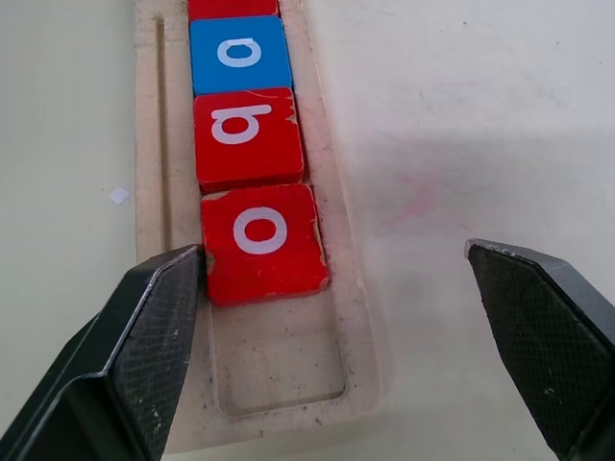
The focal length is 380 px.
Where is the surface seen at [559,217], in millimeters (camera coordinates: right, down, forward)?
(81, -4, 118)

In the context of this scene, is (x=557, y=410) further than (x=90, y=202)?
No

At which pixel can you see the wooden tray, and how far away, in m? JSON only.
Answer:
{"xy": [280, 385], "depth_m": 0.090}

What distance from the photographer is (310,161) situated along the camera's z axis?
112mm

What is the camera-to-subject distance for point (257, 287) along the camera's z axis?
0.095 m

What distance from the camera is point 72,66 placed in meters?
0.127

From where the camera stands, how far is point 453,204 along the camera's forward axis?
0.384 ft

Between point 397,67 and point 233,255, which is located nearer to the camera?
point 233,255

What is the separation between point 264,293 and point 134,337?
1.53 inches

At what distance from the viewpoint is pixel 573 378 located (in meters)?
0.063

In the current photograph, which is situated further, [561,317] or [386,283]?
[386,283]

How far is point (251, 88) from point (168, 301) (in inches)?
2.90

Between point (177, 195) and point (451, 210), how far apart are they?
0.082 m

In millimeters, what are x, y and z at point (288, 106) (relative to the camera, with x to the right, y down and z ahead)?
(-4, -38, 115)

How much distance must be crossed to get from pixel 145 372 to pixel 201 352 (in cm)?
2.9

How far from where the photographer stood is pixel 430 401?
9.5 centimetres

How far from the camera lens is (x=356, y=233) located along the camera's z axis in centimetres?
11.1

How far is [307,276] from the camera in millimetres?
97
